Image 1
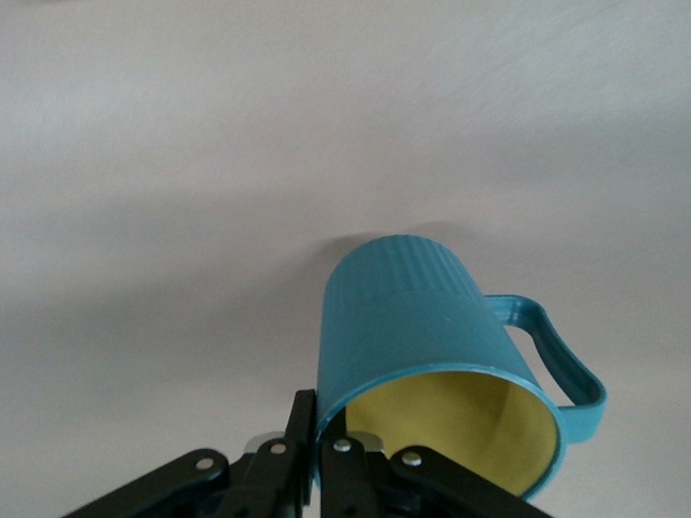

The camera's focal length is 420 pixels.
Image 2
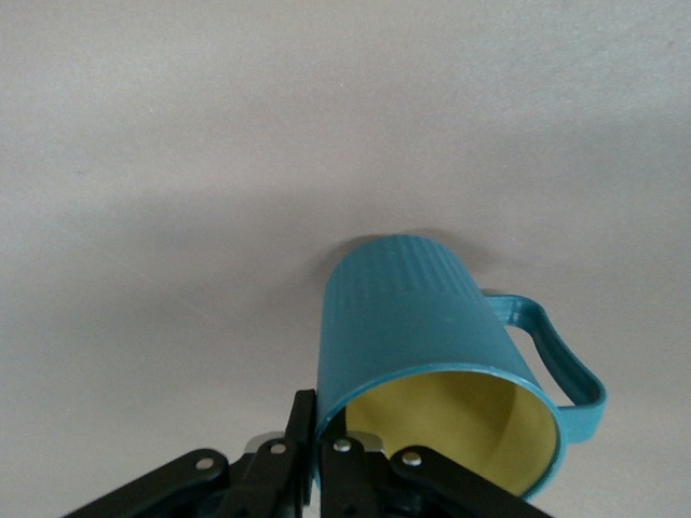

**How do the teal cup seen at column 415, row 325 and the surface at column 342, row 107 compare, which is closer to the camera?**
teal cup seen at column 415, row 325

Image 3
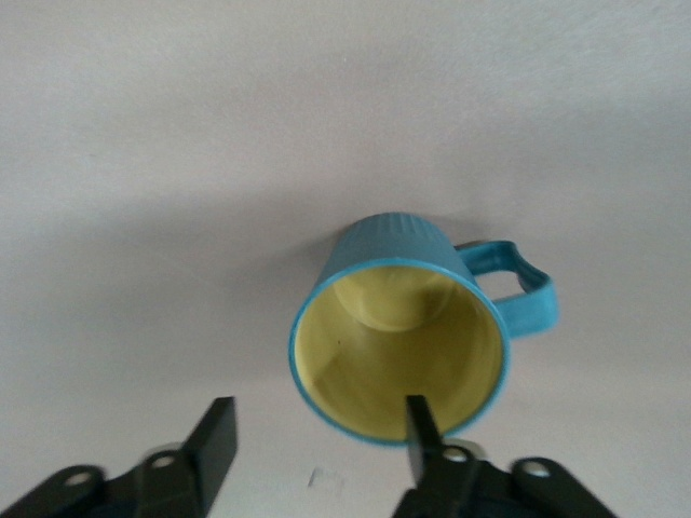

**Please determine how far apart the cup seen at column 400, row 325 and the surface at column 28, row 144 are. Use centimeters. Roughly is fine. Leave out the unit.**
24

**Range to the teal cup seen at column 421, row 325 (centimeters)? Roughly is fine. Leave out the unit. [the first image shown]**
13

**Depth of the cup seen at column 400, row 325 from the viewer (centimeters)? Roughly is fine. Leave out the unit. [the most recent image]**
24

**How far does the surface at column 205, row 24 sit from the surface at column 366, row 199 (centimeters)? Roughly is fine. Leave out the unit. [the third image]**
12

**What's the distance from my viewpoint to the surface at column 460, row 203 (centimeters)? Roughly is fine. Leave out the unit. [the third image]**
23

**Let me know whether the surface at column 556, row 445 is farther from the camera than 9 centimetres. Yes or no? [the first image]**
yes

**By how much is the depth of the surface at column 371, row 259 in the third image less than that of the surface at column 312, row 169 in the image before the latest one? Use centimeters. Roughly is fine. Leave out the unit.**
6

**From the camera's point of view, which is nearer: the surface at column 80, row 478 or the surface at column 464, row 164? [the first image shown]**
surface at column 464, row 164

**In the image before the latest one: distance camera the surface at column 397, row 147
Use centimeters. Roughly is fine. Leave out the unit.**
21

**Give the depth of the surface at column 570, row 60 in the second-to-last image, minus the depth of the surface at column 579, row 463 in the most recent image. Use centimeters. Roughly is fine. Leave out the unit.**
-9

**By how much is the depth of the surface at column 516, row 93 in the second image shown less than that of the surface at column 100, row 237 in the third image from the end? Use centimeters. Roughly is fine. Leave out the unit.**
6

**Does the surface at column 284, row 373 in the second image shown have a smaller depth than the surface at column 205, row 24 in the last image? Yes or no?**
no

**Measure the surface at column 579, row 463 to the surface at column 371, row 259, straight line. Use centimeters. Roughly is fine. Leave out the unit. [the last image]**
23

